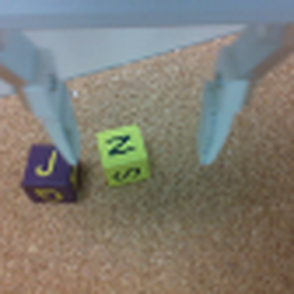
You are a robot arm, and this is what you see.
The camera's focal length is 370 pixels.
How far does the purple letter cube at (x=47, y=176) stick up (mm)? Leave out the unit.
36
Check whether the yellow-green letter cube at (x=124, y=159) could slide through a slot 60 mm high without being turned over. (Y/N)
Y.
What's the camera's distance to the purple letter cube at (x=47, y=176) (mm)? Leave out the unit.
274
